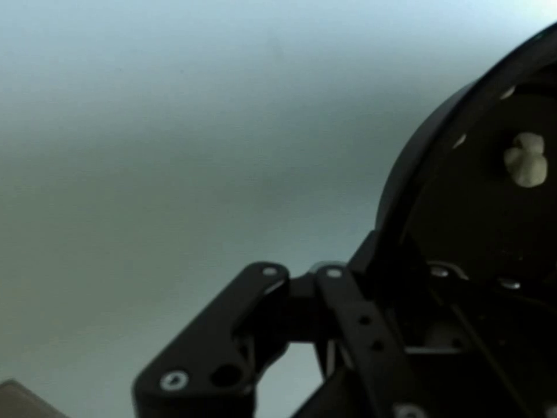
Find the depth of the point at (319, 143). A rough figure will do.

About 234 millimeters from the camera.

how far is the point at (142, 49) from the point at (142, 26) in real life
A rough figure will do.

They're about 9 millimeters apart.

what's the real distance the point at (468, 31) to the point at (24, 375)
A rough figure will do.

Roughly 307 millimeters.

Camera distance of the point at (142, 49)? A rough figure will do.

190 millimeters.

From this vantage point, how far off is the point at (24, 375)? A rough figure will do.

Close to 235 millimeters.

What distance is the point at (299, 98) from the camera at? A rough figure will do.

Its depth is about 220 millimeters.

